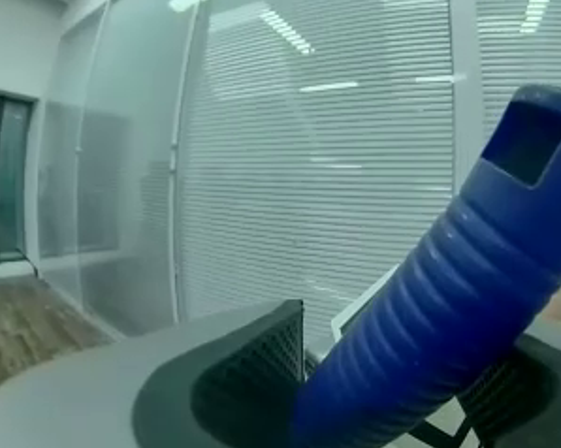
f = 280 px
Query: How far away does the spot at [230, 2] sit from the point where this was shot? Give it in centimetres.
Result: 113.0
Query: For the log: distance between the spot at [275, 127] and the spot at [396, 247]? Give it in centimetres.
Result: 61.7
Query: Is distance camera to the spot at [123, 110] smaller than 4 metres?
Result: yes
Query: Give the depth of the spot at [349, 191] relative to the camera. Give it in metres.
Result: 0.914
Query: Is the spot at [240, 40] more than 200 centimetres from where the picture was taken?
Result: no
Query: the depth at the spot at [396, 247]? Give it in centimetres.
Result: 85.0
